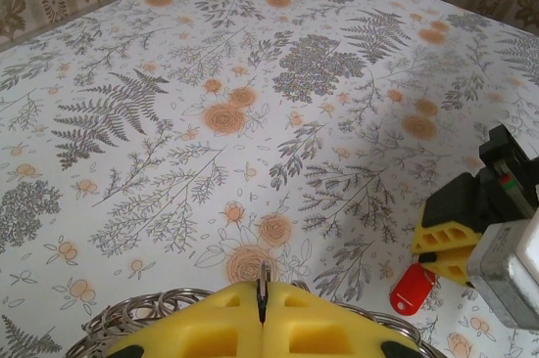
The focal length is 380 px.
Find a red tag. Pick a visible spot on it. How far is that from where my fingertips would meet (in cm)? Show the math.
Where the fingertips would meet: at (262, 301), depth ≈ 9.4 cm
Red tag: at (414, 288), depth ≈ 29.7 cm
Forward = object depth - fingertip depth = 29.7 - 9.4 = 20.3 cm
Right of the fingertips ≈ 12.2 cm
Down from the fingertips ≈ 6.4 cm
Straight-line distance = √(forward² + right² + down²) = √(20.3² + 12.2² + 6.4²) = 24.5 cm
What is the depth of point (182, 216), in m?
0.326
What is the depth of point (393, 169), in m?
0.385
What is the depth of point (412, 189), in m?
0.371
